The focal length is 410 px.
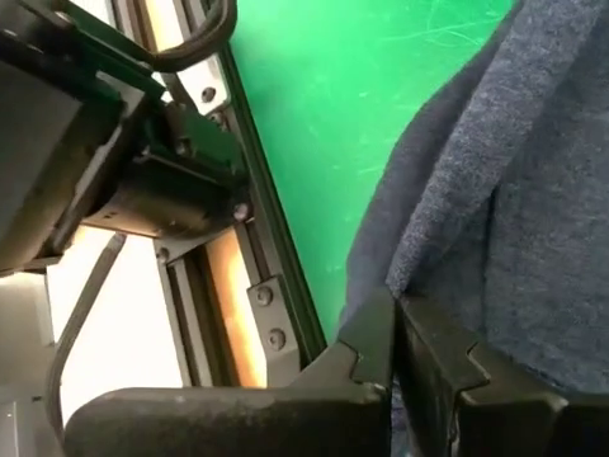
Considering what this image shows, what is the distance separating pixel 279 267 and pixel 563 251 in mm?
120

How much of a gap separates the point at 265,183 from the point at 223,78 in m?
0.07

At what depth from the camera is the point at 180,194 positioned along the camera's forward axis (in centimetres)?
18.3

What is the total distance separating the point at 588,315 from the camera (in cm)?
13.9

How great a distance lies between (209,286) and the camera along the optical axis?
0.746 ft

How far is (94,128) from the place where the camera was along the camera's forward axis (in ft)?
0.37

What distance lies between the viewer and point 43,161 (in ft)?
0.36

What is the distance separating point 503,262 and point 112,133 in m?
0.14

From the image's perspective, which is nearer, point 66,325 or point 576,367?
point 576,367

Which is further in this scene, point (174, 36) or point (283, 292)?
point (174, 36)

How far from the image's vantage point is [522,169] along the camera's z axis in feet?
0.51

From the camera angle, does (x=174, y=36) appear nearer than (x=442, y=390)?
No

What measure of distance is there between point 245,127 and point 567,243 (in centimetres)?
16.9

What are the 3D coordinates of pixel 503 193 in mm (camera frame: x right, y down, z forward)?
(79, -14, 157)

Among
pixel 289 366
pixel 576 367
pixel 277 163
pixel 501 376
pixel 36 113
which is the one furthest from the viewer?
pixel 277 163

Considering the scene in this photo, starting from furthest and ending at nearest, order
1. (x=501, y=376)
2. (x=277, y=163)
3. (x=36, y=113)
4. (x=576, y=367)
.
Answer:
(x=277, y=163), (x=576, y=367), (x=36, y=113), (x=501, y=376)

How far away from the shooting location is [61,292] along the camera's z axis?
28.2cm

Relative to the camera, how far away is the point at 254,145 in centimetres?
23.0

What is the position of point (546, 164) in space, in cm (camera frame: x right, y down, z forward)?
(9.6, -2.5, 15.4)

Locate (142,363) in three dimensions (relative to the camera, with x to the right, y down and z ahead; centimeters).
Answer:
(-9.1, 7.7, 24.0)

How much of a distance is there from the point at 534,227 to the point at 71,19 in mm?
169

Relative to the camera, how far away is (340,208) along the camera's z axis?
207 millimetres

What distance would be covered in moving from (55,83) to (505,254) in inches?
6.02
